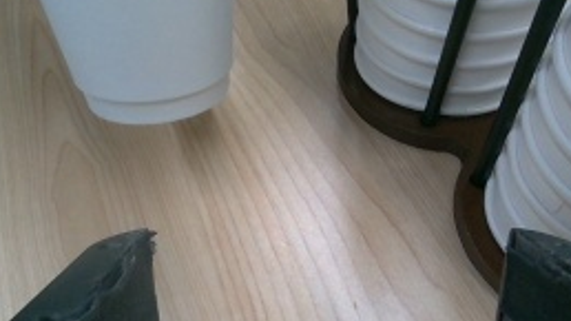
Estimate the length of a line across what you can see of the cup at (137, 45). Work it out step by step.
Physical size ≈ 6.5 cm
Endpoints: (60, 45), (231, 45)
Size in the image = 231 − 60 = 171 px
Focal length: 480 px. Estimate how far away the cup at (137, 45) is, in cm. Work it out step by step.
Depth = focal length × physical size / size in the image = 480 × 6.5 / 171 = 18.2 cm
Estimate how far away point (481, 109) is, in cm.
21.3
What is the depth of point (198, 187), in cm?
22.6
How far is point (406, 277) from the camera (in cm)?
19.6
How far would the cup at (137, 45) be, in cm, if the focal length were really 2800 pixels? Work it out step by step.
Depth = focal length × physical size / size in the image = 2800 × 6.5 / 171 = 106.4 cm
